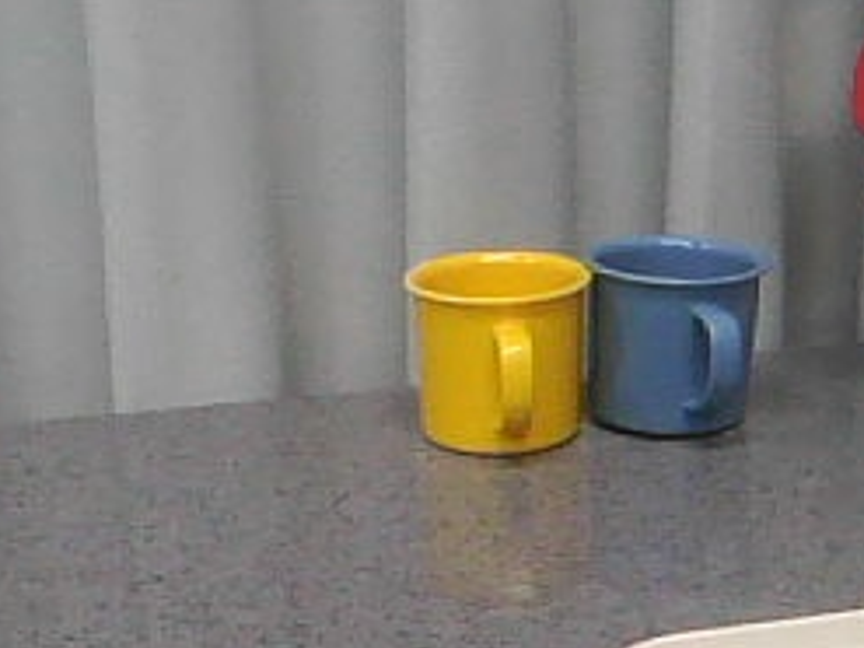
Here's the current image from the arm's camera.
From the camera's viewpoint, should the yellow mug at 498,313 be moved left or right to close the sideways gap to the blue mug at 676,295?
right

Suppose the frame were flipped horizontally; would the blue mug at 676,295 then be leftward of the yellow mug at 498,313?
yes

